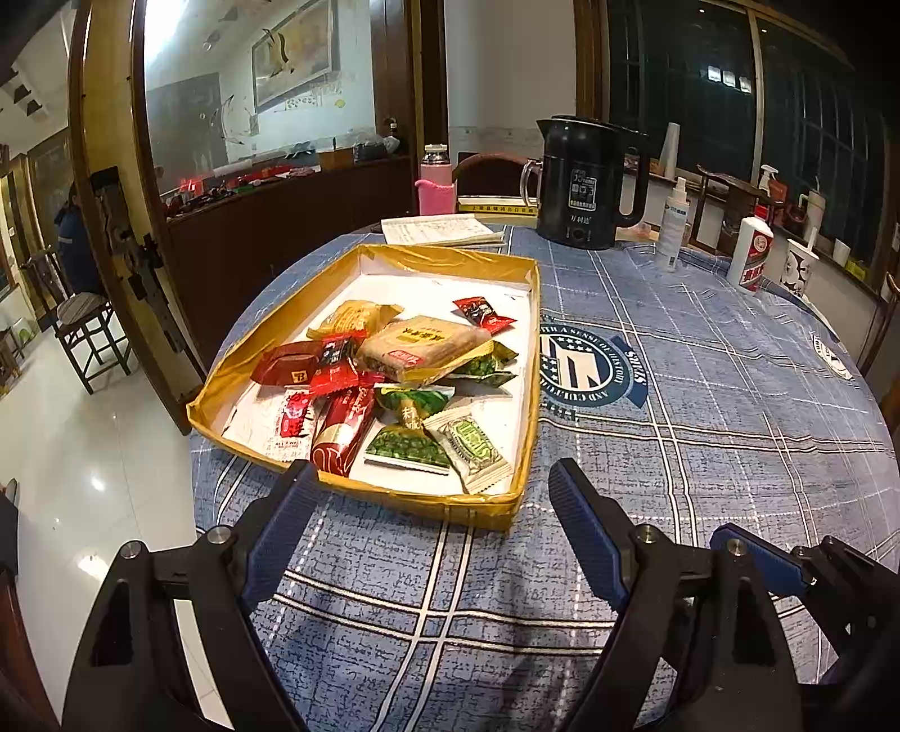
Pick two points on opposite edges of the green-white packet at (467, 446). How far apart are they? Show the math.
Actual size ≈ 5.5 cm
Opposite edges: (445, 410), (492, 485)
Apparent size = √((492 - 445)² + (485 - 410)²) = 89 px
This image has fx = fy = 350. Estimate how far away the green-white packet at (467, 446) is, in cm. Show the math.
Depth = focal length · actual size / apparent size = 350 · 5.5 / 89 = 21.6 cm
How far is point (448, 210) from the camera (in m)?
0.711
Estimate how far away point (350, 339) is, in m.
0.257
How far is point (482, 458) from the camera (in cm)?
20.0
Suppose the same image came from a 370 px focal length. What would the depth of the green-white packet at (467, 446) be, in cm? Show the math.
Depth = focal length · actual size / apparent size = 370 · 5.5 / 89 = 22.9 cm
